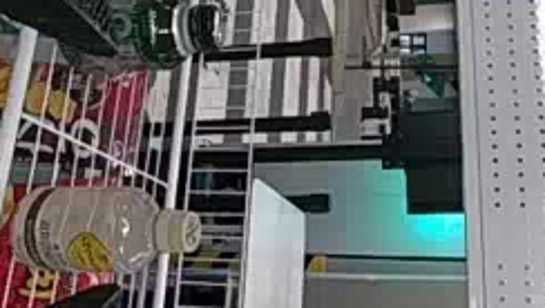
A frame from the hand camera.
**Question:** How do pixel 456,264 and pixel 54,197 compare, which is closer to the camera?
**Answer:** pixel 54,197

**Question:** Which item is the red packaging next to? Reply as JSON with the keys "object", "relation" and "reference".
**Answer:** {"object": "red packaging", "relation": "next to", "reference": "white wire rack"}

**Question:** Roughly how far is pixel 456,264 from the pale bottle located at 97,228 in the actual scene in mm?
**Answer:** 1977

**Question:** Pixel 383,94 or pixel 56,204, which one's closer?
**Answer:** pixel 56,204

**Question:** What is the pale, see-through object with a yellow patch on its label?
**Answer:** It is a bottle with a light-coloured cap.

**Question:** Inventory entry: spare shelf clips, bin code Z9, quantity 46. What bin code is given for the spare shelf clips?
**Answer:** Z9

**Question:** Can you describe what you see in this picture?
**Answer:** The sideways view shows two bottles and some colourful red packaging by a white wire rack, with a perforated light-grey panel, dark bars and a teal glow on the other side.

